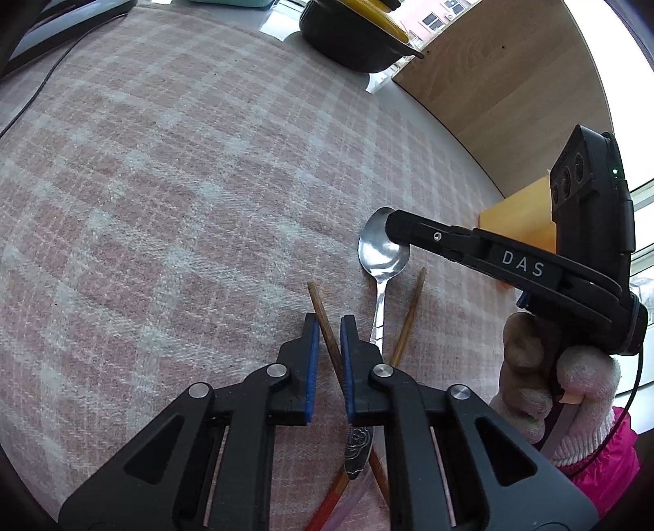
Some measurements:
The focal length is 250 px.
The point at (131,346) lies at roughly 8 cm from the camera.
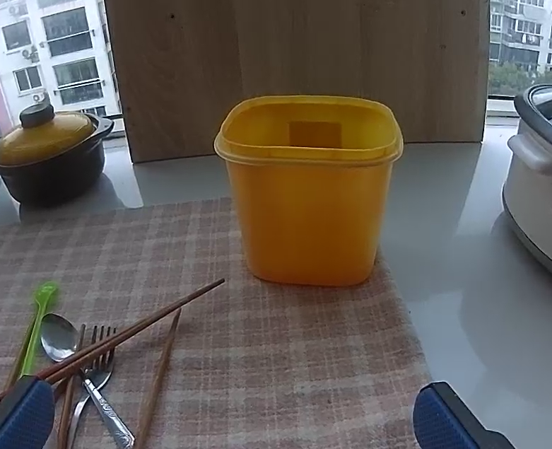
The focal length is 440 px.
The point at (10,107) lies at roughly 66 cm from the camera.
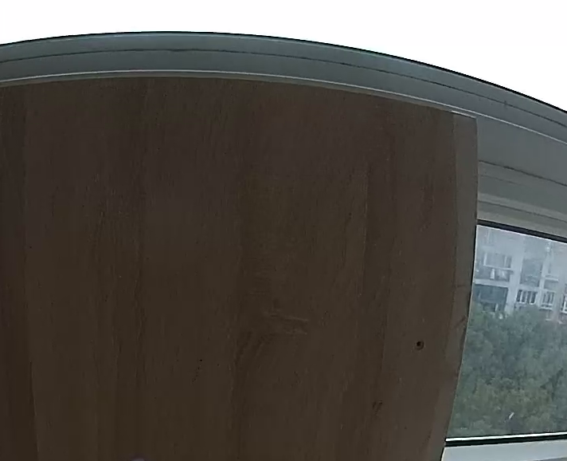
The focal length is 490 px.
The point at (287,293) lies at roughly 39 cm from the camera.
